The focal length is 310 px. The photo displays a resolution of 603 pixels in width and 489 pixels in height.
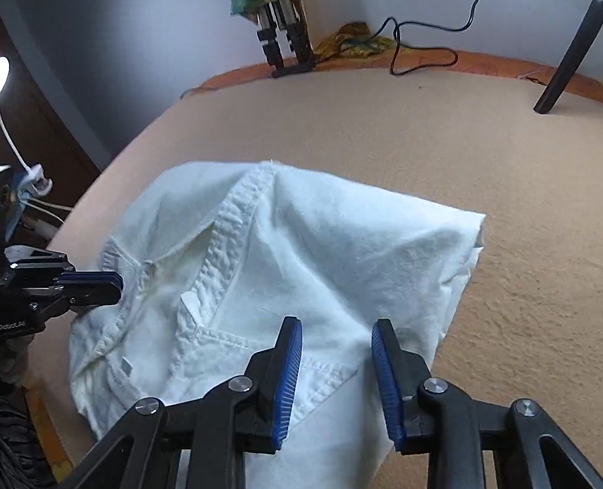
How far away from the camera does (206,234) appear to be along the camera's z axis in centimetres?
18.5

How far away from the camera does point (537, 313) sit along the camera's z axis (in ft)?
0.41

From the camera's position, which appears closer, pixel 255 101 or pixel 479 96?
pixel 479 96

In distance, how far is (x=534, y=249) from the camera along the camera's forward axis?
14.4 cm

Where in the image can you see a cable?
(430,25)

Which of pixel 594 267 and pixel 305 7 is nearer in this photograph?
pixel 594 267

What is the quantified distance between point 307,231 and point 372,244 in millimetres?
33

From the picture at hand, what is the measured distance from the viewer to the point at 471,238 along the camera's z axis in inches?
4.76

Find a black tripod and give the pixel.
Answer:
(583, 41)

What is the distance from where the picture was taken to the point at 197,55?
23.10 inches

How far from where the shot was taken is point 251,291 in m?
0.15

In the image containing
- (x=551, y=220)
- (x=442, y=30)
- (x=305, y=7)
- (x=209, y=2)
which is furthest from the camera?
(x=209, y=2)

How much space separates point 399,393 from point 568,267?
141 millimetres

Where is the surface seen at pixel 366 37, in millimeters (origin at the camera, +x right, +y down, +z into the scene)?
(88, -308, 381)

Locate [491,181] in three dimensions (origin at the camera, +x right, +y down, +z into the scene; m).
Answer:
(0.130, -0.044, 0.184)

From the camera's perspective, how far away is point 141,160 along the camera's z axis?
1.393ft

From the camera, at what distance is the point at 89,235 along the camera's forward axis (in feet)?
1.12

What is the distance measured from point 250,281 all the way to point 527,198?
182mm

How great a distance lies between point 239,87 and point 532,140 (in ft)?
1.44
